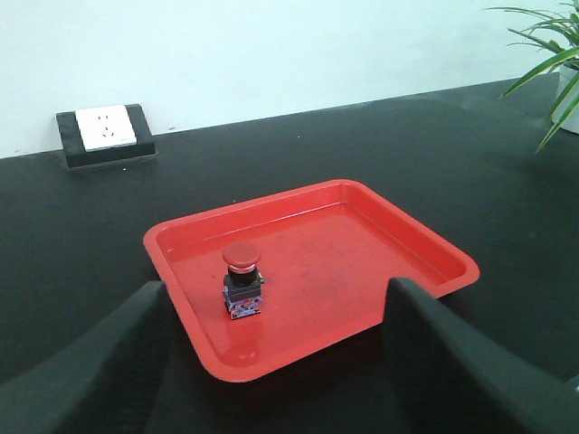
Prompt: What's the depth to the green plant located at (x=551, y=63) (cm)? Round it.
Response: 84

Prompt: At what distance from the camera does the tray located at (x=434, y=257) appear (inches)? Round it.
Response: 22

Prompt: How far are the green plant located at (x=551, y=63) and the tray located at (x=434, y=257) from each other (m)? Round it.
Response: 0.54

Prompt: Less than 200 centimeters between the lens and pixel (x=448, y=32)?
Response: Yes.

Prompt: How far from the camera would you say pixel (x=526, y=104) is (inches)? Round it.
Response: 44

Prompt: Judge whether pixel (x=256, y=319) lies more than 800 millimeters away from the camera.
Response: No.

